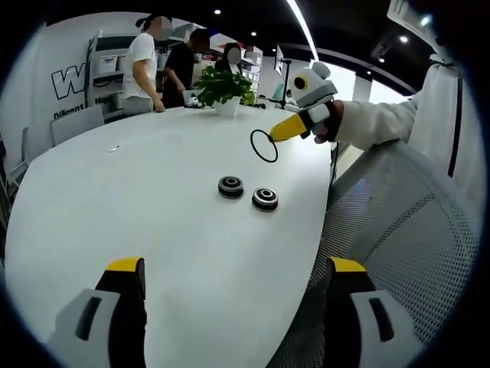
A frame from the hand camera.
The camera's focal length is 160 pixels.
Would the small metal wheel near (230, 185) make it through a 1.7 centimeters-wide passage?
No.

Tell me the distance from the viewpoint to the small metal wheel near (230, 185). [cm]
Approximately 26.3 centimeters.

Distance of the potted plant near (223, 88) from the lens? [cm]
The potted plant near (223, 88) sits about 75.3 centimeters away.

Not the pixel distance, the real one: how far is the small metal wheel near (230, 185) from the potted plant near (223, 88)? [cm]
About 72.5 centimeters apart.

